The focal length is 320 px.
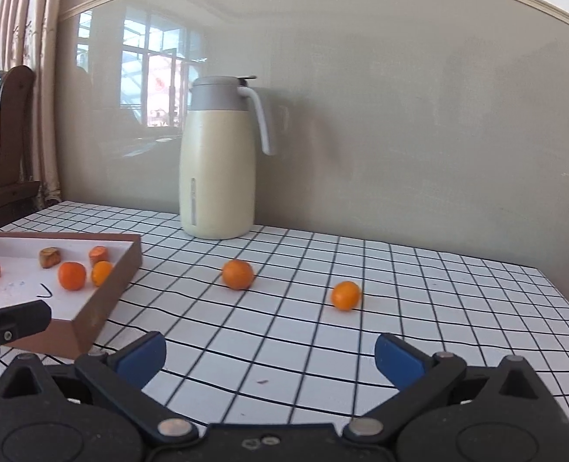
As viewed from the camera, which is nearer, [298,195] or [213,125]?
[213,125]

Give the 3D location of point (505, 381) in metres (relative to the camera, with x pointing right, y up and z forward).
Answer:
(0.062, -0.039, 0.066)

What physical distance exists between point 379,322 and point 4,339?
342mm

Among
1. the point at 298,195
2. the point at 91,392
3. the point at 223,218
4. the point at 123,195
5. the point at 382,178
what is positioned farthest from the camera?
the point at 123,195

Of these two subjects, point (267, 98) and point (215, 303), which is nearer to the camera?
point (215, 303)

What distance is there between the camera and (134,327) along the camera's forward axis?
29.9cm

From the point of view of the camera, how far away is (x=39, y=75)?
621 mm

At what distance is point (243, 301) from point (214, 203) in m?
0.20

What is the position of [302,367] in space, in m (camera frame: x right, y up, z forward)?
(0.017, -0.120, 0.269)

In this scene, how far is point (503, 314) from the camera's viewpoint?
1.177ft

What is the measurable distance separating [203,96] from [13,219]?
2.065 ft

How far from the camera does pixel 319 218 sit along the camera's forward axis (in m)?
0.62

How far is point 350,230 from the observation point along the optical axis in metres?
0.61

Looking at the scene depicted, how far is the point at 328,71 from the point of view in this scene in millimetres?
538

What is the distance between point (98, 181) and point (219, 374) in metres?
0.69

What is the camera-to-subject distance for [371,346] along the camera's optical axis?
11.80 inches

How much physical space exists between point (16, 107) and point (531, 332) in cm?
116.6

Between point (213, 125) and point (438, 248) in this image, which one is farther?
point (438, 248)

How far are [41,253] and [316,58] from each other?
565 mm

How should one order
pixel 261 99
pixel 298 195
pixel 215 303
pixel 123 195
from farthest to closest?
pixel 123 195
pixel 298 195
pixel 261 99
pixel 215 303

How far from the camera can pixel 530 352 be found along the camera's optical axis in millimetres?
280

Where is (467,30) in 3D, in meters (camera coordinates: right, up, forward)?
(0.337, 0.378, 0.442)

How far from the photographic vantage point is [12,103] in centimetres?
57.6
